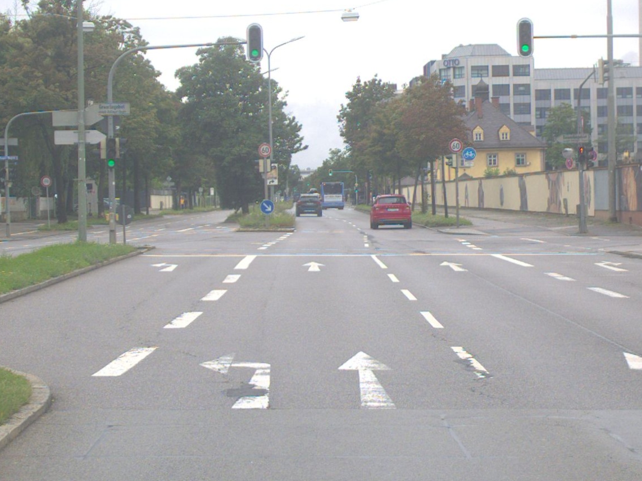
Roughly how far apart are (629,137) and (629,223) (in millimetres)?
4084

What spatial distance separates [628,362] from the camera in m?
17.7

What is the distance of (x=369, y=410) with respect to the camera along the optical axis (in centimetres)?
1377

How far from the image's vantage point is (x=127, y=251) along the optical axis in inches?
1723

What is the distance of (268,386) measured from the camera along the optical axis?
15391 millimetres

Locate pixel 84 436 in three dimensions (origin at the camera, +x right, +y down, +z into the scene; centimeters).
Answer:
(-150, 124, 1219)

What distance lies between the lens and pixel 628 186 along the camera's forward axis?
3015 inches

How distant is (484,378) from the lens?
1630cm

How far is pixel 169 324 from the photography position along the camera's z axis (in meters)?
22.9

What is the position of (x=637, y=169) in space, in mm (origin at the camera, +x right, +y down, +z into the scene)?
(12516, -2812, 76385)

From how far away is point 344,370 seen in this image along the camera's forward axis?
1694 centimetres

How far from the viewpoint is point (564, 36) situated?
173 feet

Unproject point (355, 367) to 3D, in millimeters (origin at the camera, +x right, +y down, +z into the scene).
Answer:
(305, 1122, 17094)

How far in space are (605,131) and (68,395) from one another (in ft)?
191
